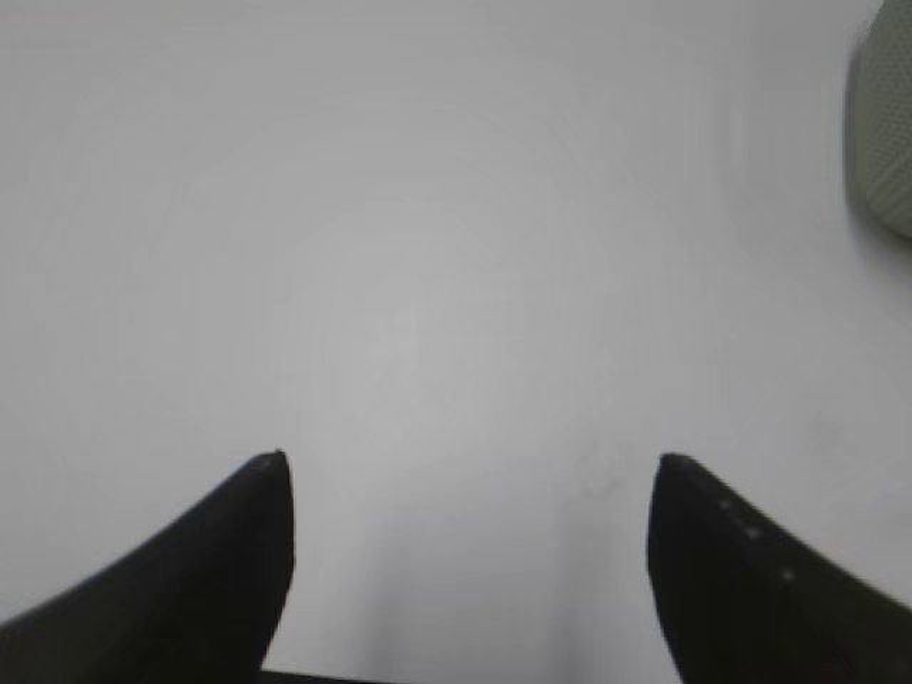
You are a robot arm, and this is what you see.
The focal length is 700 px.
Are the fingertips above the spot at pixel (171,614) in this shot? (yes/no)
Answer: yes
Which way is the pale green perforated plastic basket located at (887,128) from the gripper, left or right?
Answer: right
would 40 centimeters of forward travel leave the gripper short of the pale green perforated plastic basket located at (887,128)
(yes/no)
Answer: no
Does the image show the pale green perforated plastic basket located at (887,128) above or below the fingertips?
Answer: above
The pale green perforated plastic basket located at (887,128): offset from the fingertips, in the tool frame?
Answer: right 19.7 centimeters / up 4.2 centimeters / forward 24.2 centimeters
